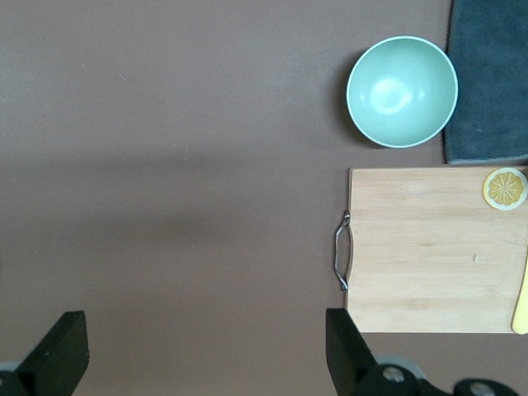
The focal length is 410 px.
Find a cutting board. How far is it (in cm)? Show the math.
Location: (437, 263)
Endpoints: (456, 167), (456, 332)
Apparent size = 332 - 167 = 165 px
Actual size: about 23.8 cm
Depth = focal length * actual size / apparent size = 410 * 23.8 / 165 = 59.1 cm
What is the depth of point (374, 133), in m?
0.514
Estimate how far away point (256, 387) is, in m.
0.608
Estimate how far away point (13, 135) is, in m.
0.567
